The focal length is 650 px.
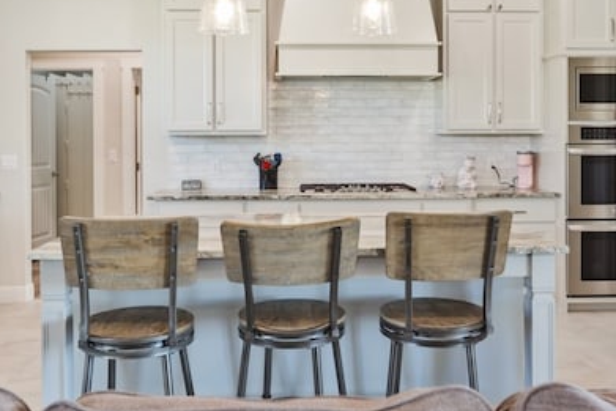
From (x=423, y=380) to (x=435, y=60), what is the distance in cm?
269

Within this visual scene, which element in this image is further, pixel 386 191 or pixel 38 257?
pixel 386 191

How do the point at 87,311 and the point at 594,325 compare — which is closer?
the point at 87,311

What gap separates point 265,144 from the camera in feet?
17.3

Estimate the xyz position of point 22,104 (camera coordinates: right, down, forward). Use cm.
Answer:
(-226, -81, 529)

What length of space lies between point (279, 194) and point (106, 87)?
246 centimetres

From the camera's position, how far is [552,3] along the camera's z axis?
4.79 m

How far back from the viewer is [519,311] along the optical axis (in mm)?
2701

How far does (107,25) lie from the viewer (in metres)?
5.20

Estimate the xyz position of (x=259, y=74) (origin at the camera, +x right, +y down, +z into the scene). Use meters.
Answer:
(-0.36, -0.98, 4.89)

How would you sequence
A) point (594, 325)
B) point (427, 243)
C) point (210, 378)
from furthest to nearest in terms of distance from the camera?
point (594, 325) → point (210, 378) → point (427, 243)

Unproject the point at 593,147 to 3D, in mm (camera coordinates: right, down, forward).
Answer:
(2103, -430, 4713)

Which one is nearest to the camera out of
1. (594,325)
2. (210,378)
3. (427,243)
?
(427,243)

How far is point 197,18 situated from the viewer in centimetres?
483

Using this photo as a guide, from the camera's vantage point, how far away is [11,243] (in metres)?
5.39

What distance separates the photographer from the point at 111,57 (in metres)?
6.04

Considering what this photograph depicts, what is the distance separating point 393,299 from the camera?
2714mm

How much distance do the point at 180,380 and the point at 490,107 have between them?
3245 millimetres

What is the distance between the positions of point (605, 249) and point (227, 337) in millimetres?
3268

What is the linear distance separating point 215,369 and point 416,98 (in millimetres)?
3191

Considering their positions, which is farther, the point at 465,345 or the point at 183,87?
the point at 183,87

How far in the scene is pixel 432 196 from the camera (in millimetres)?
4601

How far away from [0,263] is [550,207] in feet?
14.2
